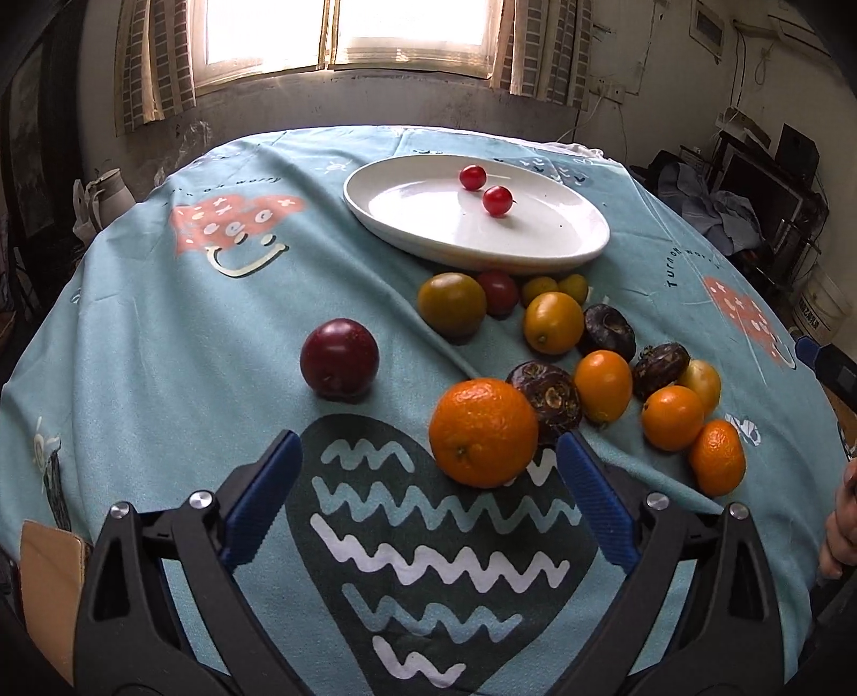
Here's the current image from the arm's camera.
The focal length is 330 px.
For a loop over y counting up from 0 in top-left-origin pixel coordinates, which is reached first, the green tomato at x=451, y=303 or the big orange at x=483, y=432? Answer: the green tomato
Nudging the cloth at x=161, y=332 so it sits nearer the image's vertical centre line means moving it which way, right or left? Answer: right
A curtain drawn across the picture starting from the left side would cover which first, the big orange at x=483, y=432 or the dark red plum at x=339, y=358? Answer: the dark red plum
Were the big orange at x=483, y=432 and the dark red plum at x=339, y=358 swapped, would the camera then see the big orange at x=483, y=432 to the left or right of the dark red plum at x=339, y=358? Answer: left
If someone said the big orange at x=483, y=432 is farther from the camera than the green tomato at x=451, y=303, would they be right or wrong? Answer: wrong
